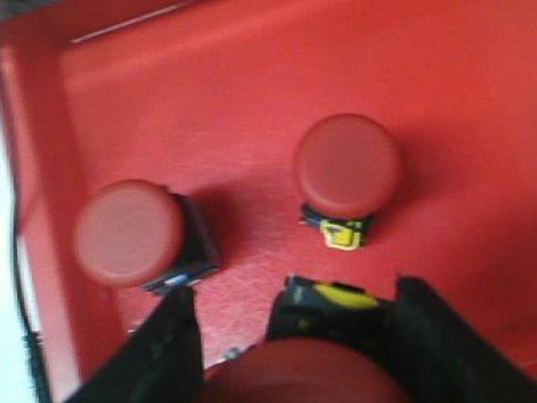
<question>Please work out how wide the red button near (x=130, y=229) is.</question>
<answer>38 mm</answer>
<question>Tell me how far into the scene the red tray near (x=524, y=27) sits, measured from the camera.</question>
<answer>313 mm</answer>
